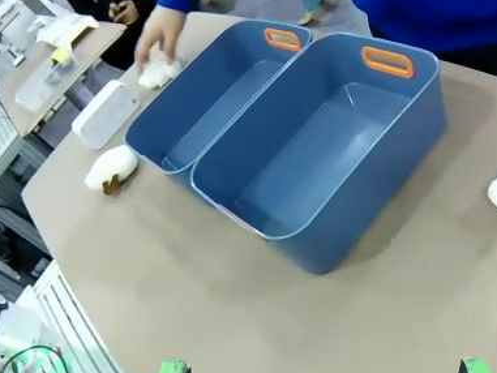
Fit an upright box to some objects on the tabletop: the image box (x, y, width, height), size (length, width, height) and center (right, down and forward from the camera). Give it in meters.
- blue plastic storage bin: [192, 34, 254, 240], [0.280, 0.209, 0.097], [0.093, -0.056, 0.553] m

